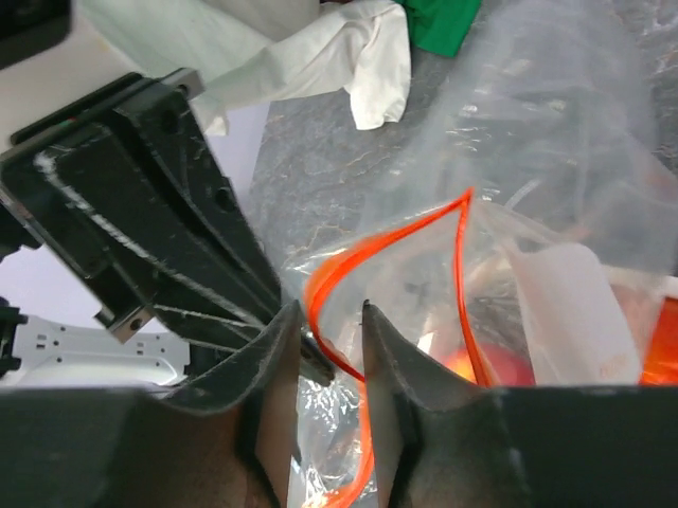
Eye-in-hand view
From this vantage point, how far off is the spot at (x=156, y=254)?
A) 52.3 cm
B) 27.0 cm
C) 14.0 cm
C)
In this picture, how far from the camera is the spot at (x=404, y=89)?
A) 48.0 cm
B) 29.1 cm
A)
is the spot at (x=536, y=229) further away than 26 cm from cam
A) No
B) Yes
B)
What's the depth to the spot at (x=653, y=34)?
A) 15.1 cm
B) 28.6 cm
B)
